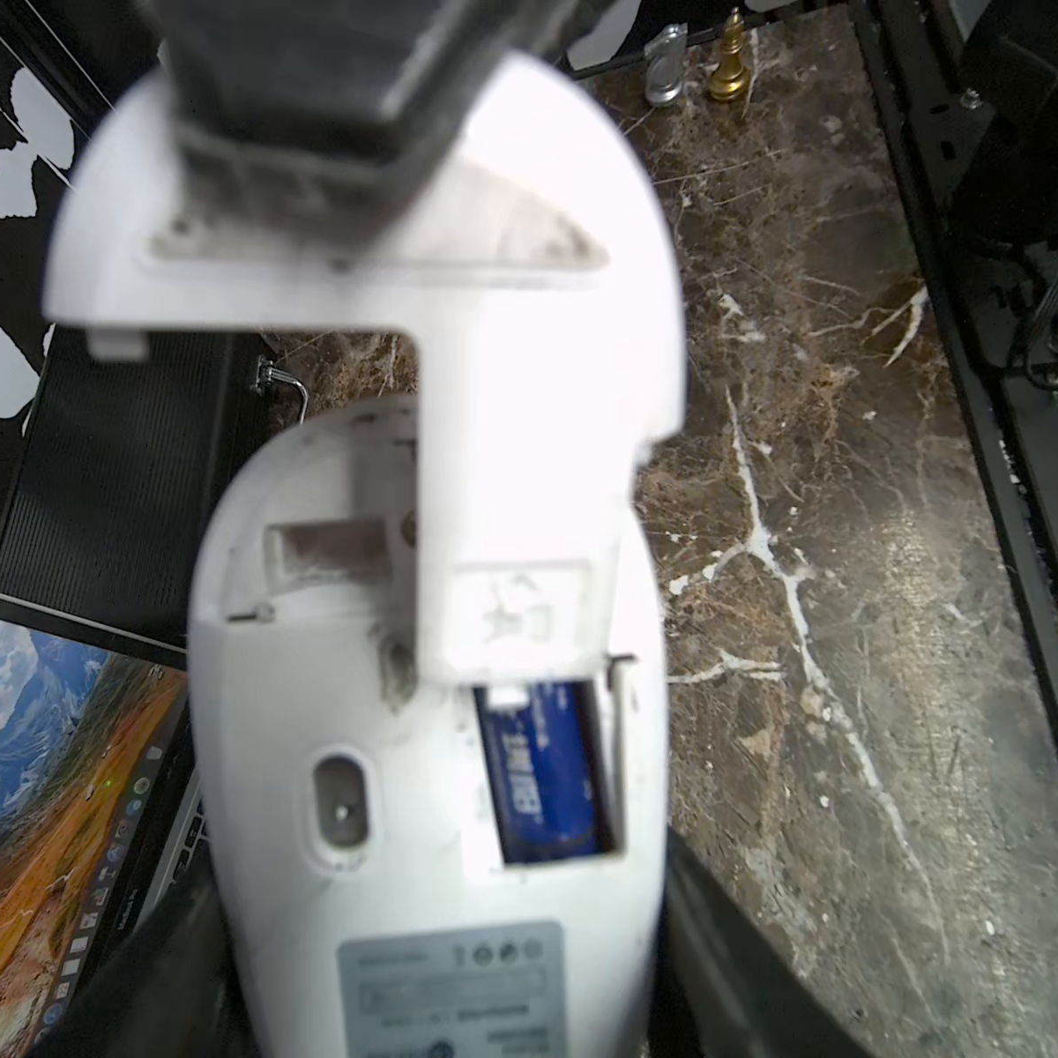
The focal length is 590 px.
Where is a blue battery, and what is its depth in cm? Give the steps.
Pixel: (539, 771)
Endpoints: (489, 778), (600, 763)
Size in the image = sqrt((600 - 489)**2 + (778 - 763)**2) = 112 px
Physical size ~ 1.3 cm
Distance = focal length * physical size / size in the image = 590 * 1.3 / 112 = 6.8 cm
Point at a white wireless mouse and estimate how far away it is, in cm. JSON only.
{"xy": [421, 778], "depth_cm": 6.9}
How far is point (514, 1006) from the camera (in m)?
0.071
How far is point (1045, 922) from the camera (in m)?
0.259
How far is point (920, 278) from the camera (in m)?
0.375
